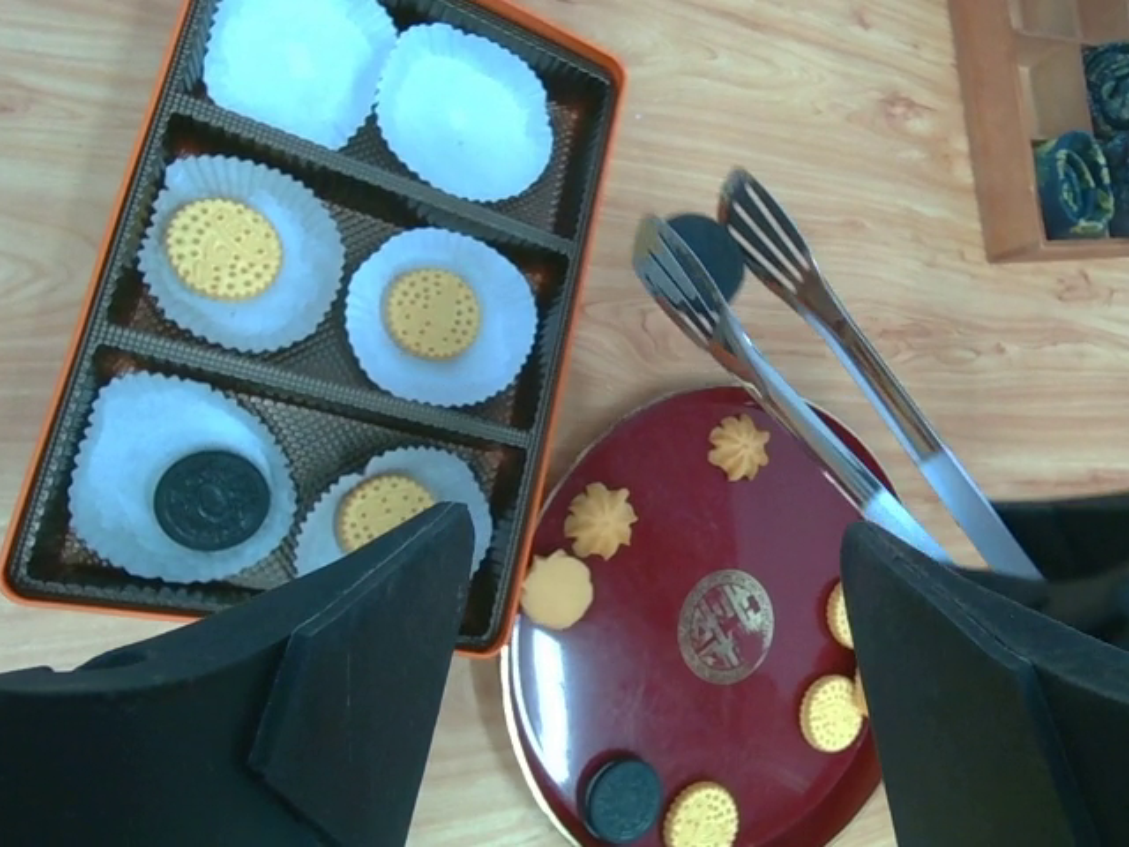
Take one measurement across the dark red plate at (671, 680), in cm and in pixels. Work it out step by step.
Physical size ≈ 23.1 cm
Edges: (662, 401), (696, 781)
Size in pixels = sqrt((696 - 662)^2 + (781 - 401)^2) = 382 px
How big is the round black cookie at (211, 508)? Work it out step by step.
Physical size ≈ 4.5 cm
Edges: (211, 450), (211, 551)
Size in pixels = 551 - 450 = 101 px
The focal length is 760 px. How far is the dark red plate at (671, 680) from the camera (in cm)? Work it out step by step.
Depth = focal length * physical size / size in pixels = 760 * 23.1 / 382 = 46.0 cm
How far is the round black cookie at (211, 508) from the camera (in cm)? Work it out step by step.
Depth = focal length * physical size / size in pixels = 760 * 4.5 / 101 = 33.9 cm
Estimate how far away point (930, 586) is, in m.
0.10
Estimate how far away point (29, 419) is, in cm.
32.5
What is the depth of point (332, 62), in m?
0.38
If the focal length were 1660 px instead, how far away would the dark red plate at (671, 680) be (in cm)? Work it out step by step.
Depth = focal length * physical size / size in pixels = 1660 * 23.1 / 382 = 100.4 cm
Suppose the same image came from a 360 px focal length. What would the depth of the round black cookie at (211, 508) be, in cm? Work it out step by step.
Depth = focal length * physical size / size in pixels = 360 * 4.5 / 101 = 16.0 cm
